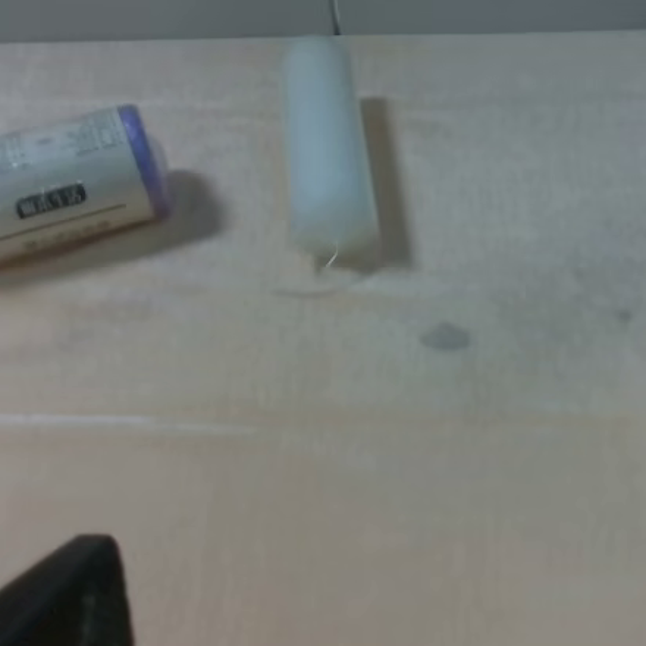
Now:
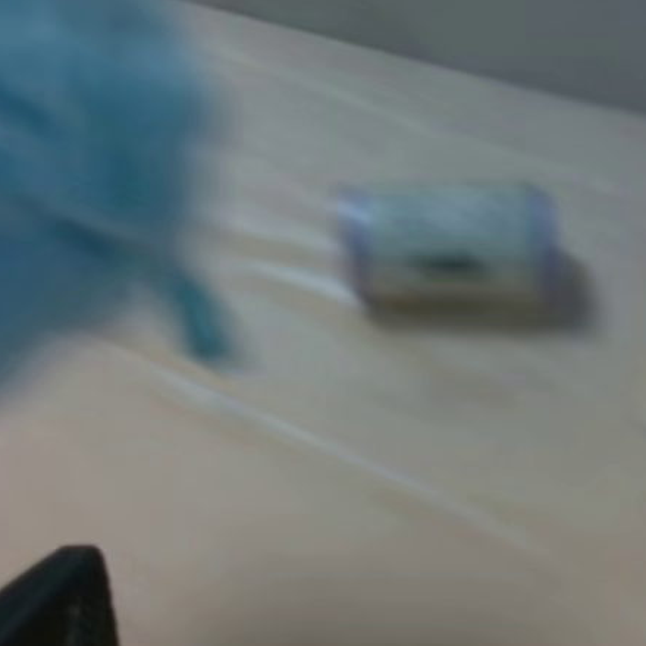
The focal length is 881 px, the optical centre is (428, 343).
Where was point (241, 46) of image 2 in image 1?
out of view
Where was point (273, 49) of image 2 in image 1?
out of view
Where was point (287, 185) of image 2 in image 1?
out of view
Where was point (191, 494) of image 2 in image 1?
out of view
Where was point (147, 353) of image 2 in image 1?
out of view
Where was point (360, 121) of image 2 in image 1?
out of view
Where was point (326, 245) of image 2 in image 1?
out of view
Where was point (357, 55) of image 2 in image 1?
out of view
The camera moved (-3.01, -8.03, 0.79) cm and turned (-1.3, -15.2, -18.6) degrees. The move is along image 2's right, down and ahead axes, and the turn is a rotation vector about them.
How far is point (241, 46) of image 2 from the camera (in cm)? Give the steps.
Same point in image 1: out of view, so can't triangulate
Estimated depth ≈ 70.8 cm
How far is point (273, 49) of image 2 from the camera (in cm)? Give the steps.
Same point in image 1: out of view, so can't triangulate
Estimated depth ≈ 70.6 cm
